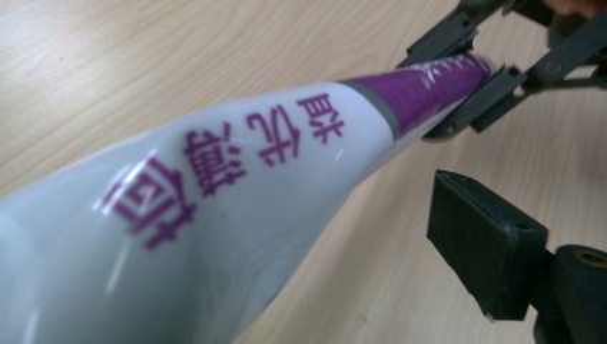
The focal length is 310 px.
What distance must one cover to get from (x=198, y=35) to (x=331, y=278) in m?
0.22

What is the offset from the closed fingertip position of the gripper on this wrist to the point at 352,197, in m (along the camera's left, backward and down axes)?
(-0.023, -0.096, 0.009)

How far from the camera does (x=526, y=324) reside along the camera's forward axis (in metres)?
0.19

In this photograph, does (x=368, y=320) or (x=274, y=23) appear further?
(x=274, y=23)

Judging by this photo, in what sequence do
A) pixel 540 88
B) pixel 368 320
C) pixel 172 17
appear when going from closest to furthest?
pixel 540 88 → pixel 368 320 → pixel 172 17

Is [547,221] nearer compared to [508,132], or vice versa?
[547,221]

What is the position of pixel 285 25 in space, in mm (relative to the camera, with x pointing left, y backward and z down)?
(17, -286, -136)

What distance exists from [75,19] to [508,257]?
0.32m

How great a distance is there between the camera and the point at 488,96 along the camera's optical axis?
0.12 metres

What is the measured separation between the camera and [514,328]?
0.602 ft

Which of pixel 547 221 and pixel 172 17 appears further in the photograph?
pixel 172 17

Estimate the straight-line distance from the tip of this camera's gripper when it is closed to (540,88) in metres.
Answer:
0.09

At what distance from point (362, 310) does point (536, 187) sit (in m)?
0.18

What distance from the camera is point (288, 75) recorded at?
25.5 cm

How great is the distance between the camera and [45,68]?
217mm

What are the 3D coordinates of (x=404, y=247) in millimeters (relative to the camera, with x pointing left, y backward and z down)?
(-64, -199, 48)

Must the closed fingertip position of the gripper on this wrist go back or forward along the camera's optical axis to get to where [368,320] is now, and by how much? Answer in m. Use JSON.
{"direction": "forward", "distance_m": 0.059}

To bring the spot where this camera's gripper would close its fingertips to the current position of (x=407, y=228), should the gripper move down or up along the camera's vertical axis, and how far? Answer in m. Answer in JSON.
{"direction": "down", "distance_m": 0.030}

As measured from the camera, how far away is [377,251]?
0.19 metres

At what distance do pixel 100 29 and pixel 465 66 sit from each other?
0.27 meters

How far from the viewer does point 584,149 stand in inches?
10.85

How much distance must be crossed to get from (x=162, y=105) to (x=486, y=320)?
0.25 metres

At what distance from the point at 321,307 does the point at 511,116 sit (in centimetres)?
24.3

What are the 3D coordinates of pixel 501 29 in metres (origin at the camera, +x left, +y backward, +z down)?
(-0.219, -0.341, -0.158)

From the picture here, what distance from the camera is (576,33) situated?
10.7 centimetres

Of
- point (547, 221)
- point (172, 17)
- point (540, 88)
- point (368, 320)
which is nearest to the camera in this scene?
point (540, 88)

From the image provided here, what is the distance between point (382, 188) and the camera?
0.22 meters
